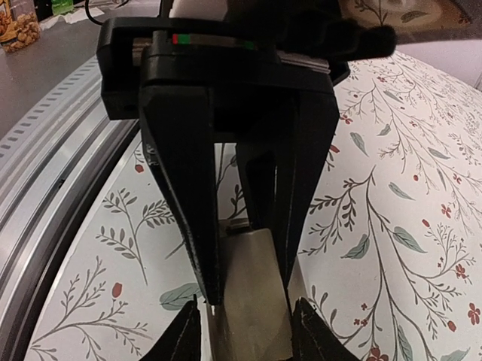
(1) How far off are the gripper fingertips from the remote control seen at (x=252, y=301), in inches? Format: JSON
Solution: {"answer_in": 0.3}
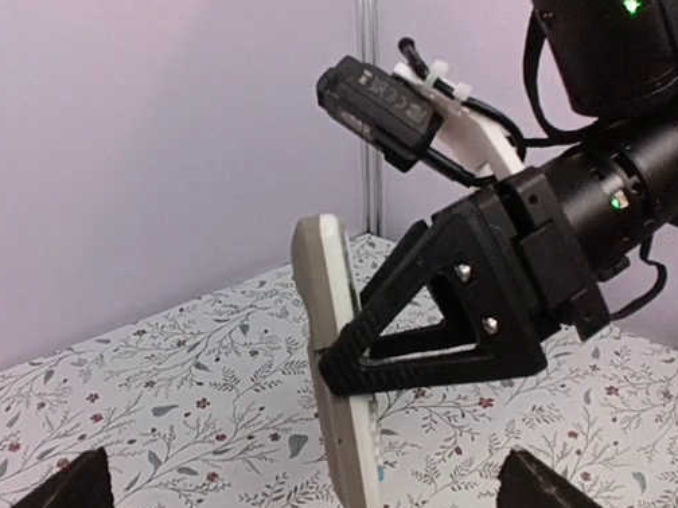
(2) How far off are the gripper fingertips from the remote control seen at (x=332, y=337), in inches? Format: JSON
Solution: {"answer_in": 3.5}
